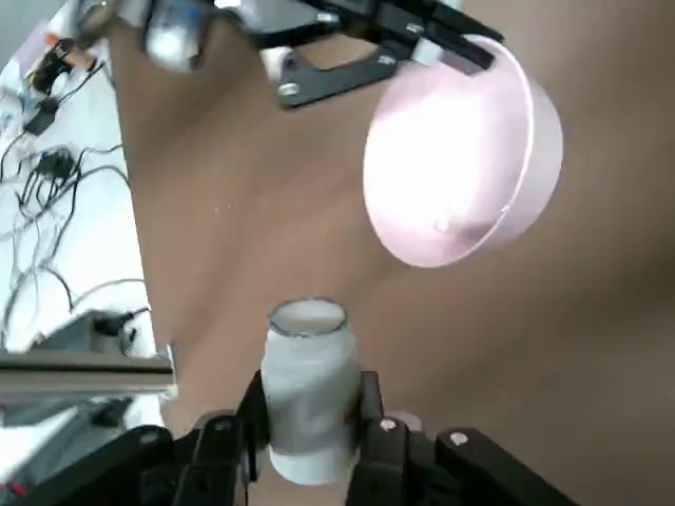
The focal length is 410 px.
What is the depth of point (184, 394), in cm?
55.0
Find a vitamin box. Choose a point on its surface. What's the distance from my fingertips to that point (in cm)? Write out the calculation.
Where the fingertips would meet: at (317, 391), depth ≈ 15.6 cm
Vitamin box: at (309, 390), depth ≈ 12.4 cm
Forward = object depth - fingertip depth = 12.4 - 15.6 = -3.2 cm
Right of the fingertips ≈ -0.1 cm
Down from the fingertips ≈ -1.1 cm
Distance = sqrt(forward^2 + right^2 + down^2) = sqrt((-3.2)^2 + (-0.1)^2 + (-1.1)^2) = 3.4 cm
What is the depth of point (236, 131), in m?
0.634
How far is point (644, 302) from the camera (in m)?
0.325
